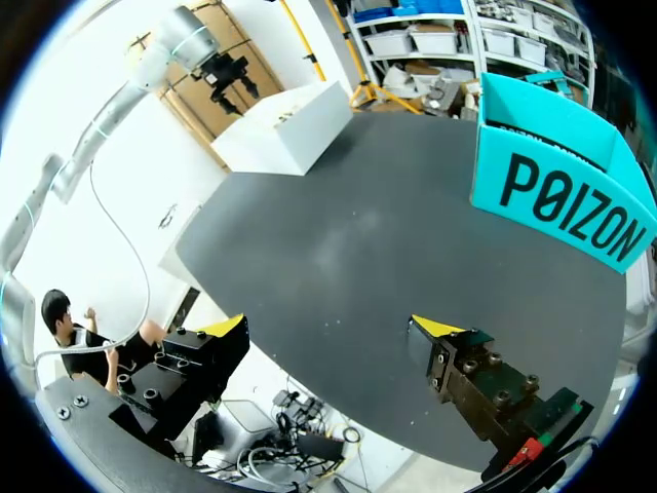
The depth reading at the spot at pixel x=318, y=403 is 742 mm.
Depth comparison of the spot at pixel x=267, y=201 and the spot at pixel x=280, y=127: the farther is the spot at pixel x=267, y=201.
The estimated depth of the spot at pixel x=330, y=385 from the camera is 250 mm.
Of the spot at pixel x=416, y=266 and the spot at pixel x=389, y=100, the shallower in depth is the spot at pixel x=416, y=266.
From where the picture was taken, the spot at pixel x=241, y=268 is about 428 mm away.
